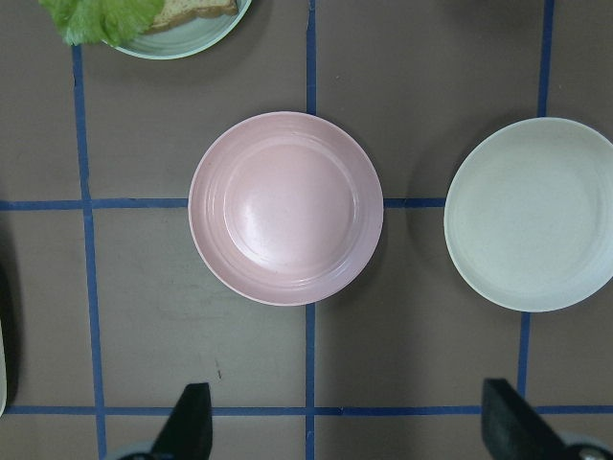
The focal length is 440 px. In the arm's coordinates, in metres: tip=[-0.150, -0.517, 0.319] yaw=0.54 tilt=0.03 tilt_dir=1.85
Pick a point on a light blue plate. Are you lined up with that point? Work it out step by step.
Light blue plate: pixel (188, 38)
Where the gripper would land: (320, 257)
Error right in the image ~ -0.130 m
Error up in the image ~ 0.230 m
Image right, in the arm's axes = (cos(yaw), sin(yaw)) = (cos(0.54), sin(0.54)) = (0.858, 0.514)
Image up, in the arm's axes = (-sin(yaw), cos(yaw)) = (-0.514, 0.858)
Move = error right * image right + error up * image up = -0.130 * (0.858, 0.514) + 0.230 * (-0.514, 0.858) = (-0.230, 0.131) m
Goal = tip + move = (-0.150, -0.517) + (-0.230, 0.131) = (-0.380, -0.386) m
Length of the move = sqrt((-0.230)**2 + 0.131**2) = 0.265 m
Lined up (within 0.02 m)? 0.265 >= 0.02, so no
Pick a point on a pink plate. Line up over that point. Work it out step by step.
Pink plate: pixel (285, 206)
Where the gripper would land: (320, 257)
Error right in the image ~ -0.037 m
Error up in the image ~ 0.057 m
Image right, in the arm's axes = (cos(yaw), sin(yaw)) = (cos(0.54), sin(0.54)) = (0.858, 0.514)
Image up, in the arm's axes = (-sin(yaw), cos(yaw)) = (-0.514, 0.858)
Move = error right * image right + error up * image up = -0.037 * (0.858, 0.514) + 0.057 * (-0.514, 0.858) = (-0.061, 0.030) m
Goal = tip + move = (-0.150, -0.517) + (-0.061, 0.030) = (-0.211, -0.487) m
Length of the move = sqrt((-0.061)**2 + 0.030**2) = 0.068 m
Lined up before moving (within 0.02 m)? 0.068 >= 0.02, so no
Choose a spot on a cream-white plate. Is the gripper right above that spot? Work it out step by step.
Cream-white plate: pixel (529, 216)
Where the gripper would land: (320, 257)
Error right in the image ~ 0.224 m
Error up in the image ~ 0.042 m
Image right, in the arm's axes = (cos(yaw), sin(yaw)) = (cos(0.54), sin(0.54)) = (0.858, 0.514)
Image up, in the arm's axes = (-sin(yaw), cos(yaw)) = (-0.514, 0.858)
Move = error right * image right + error up * image up = 0.224 * (0.858, 0.514) + 0.042 * (-0.514, 0.858) = (0.171, 0.151) m
Goal = tip + move = (-0.150, -0.517) + (0.171, 0.151) = (0.021, -0.366) m
Length of the move = sqrt(0.171**2 + 0.151**2) = 0.228 m
Lined up (within 0.02 m)? 0.228 >= 0.02, so no
